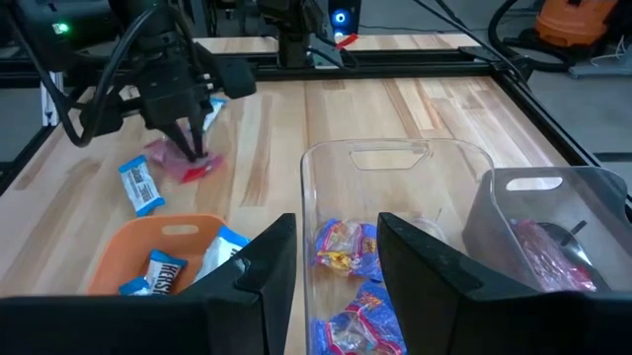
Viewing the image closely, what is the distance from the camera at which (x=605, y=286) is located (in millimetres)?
305

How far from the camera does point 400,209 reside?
0.373 m

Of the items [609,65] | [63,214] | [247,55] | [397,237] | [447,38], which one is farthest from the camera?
[609,65]

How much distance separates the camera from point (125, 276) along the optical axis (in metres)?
0.283

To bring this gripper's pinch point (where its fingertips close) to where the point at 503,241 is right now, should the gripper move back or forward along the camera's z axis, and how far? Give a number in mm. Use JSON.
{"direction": "forward", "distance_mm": 154}

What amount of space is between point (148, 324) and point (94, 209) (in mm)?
409

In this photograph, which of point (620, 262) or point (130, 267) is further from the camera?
point (620, 262)

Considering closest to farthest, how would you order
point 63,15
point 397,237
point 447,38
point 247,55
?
point 397,237
point 63,15
point 247,55
point 447,38

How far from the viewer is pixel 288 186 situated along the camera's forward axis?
395 mm

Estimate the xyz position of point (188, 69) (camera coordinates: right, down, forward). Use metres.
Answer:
(-0.125, -0.105, 0.317)

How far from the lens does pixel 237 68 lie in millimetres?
373

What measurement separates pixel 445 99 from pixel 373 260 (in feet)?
1.152

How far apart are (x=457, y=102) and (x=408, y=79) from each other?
0.099 meters

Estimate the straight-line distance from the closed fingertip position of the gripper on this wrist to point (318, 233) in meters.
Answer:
0.242

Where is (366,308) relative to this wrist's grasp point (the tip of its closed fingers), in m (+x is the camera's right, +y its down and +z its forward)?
(0.032, 0.090, 0.153)

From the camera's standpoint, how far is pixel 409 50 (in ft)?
2.020

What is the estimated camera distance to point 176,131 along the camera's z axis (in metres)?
0.373

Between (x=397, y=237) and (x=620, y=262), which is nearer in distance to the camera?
(x=397, y=237)

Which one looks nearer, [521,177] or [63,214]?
[521,177]

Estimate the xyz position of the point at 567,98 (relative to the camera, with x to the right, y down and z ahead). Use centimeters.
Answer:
(163.2, -50.2, 205.2)

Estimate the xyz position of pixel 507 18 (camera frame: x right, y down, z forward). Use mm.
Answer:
(1705, -1398, 2817)

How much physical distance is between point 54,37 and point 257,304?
0.311m

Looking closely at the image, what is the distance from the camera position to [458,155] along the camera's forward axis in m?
0.437

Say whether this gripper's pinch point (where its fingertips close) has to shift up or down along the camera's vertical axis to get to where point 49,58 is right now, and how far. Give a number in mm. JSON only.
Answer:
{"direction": "up", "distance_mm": 115}

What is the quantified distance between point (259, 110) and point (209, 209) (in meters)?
0.198

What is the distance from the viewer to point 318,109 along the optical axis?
509 mm

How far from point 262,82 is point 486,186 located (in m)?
0.408
